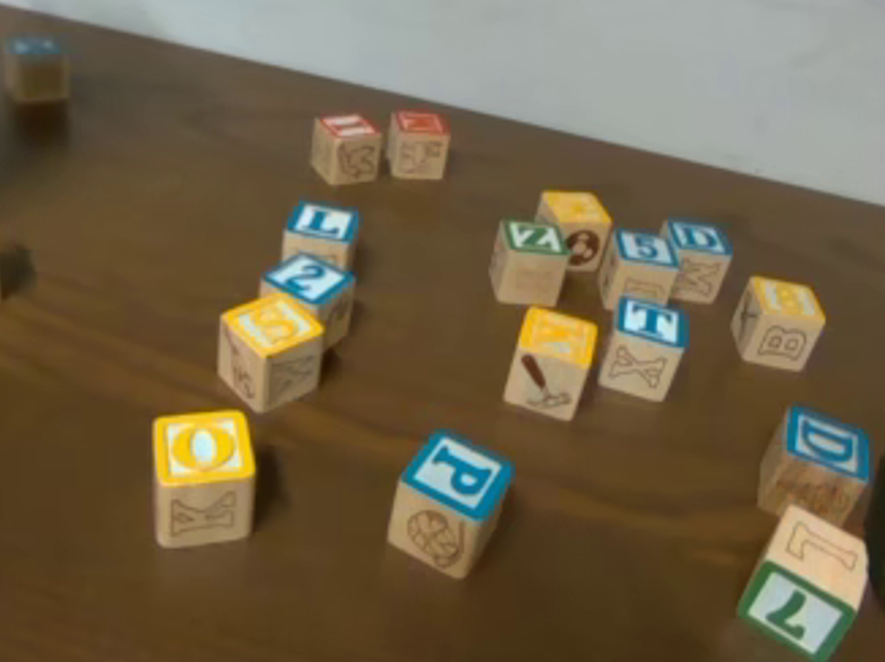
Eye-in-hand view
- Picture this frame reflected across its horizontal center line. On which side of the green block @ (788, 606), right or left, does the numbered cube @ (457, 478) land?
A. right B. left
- B
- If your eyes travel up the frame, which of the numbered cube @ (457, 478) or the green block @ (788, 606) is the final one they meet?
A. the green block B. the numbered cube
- B
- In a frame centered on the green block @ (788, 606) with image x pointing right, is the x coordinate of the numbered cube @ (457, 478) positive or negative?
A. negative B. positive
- A
